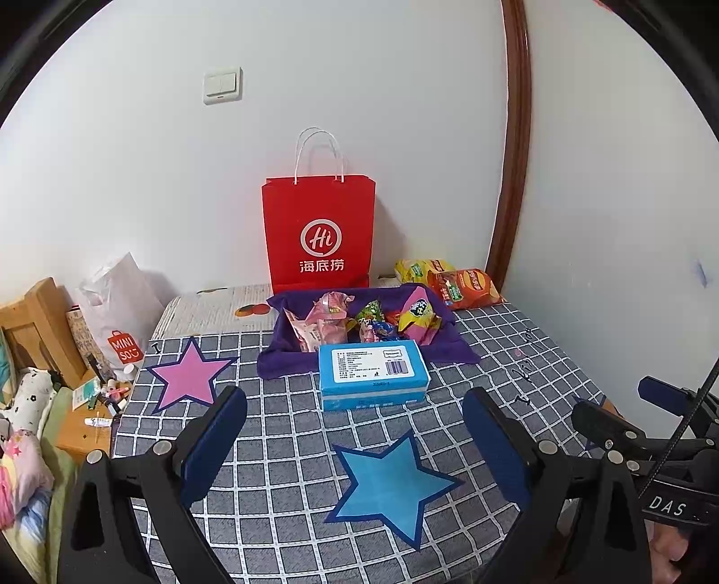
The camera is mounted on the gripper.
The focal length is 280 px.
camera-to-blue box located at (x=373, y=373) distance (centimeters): 38.4
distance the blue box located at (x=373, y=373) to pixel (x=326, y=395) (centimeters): 7.3
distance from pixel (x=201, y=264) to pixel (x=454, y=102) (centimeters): 79.5
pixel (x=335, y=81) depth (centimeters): 46.6
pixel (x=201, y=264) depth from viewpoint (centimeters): 62.9
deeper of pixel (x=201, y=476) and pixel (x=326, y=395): pixel (x=326, y=395)
